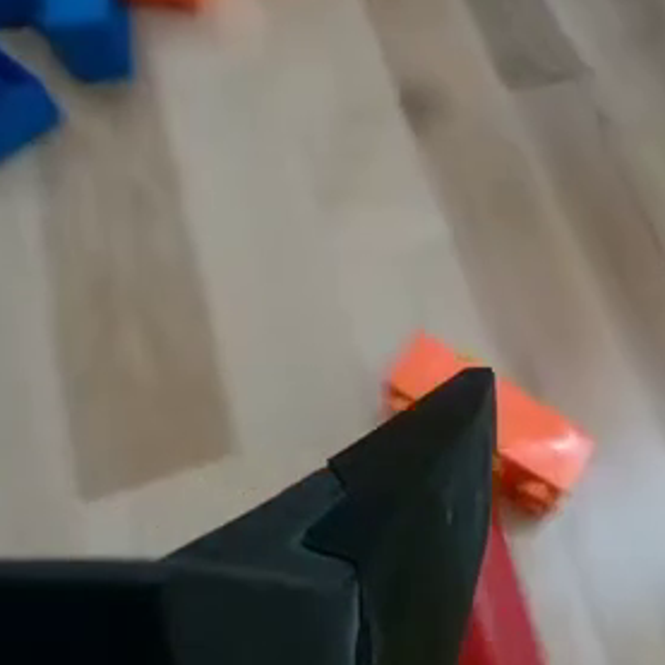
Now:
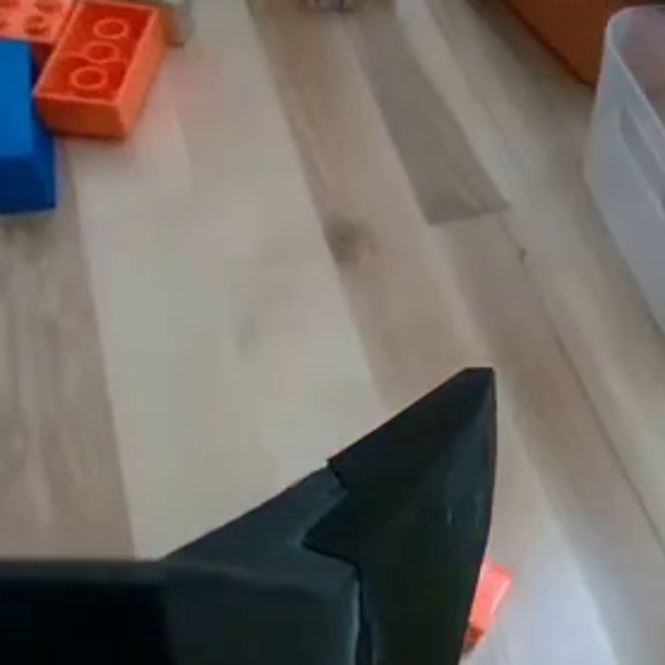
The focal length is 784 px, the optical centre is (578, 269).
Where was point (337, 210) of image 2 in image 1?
[411, 75]
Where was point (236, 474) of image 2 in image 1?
[320, 337]
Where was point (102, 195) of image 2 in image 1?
[179, 64]
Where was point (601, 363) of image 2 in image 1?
out of view
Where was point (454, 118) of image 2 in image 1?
out of view
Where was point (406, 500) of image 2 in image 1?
on the gripper
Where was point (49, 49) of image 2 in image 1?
out of view
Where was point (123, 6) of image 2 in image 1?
out of view
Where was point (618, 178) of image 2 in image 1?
out of view
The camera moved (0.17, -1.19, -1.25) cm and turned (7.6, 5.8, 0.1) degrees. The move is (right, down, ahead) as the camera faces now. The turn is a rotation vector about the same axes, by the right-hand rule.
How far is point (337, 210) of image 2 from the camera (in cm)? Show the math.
Match in image 1: (411, 75)
Lens distortion: small
With the camera's turn undone = (411, 75) rotated by (-7.6, -5.8, -0.1) degrees = (331, 179)
Shift in y = 179 − 210 = -31 px
Pixels from centre = 179 − 269 = -90 px
Depth = (focal length × move down − pixels from centre × move ahead) ÷ shift = (784 × (-1.19) − (-90) × (-1.25)) ÷ (-31) = (-932.96 − 112.5) ÷ (-31) = -1045.46 ÷ (-31) = 33.7 cm
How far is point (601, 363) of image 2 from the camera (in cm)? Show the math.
Match in image 1: out of view, so can't triangulate
Estimated depth ≈ 32.4 cm
